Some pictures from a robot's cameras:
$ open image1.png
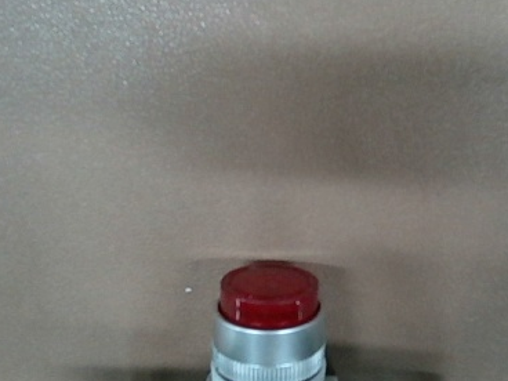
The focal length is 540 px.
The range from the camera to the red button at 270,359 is 12 centimetres.
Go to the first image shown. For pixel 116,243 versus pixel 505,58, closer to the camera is pixel 505,58.
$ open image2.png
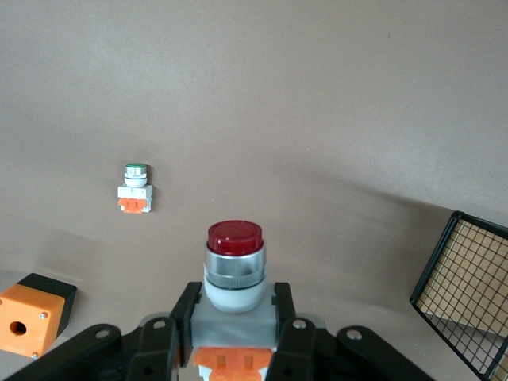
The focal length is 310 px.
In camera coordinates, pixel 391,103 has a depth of 41 centimetres.
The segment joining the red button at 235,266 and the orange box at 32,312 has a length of 41 centimetres.
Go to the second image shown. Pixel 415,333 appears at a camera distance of 49 centimetres.
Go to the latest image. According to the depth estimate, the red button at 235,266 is 12 centimetres from the camera.
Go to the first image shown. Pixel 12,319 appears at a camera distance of 15 centimetres.
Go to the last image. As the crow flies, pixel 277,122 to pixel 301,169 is 7 centimetres.
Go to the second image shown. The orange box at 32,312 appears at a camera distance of 40 centimetres.
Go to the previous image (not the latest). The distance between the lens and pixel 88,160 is 14 centimetres.
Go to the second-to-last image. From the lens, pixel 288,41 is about 13 centimetres away.
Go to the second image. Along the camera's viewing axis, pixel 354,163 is 42 centimetres out.
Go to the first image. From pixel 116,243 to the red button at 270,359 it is 5 centimetres.
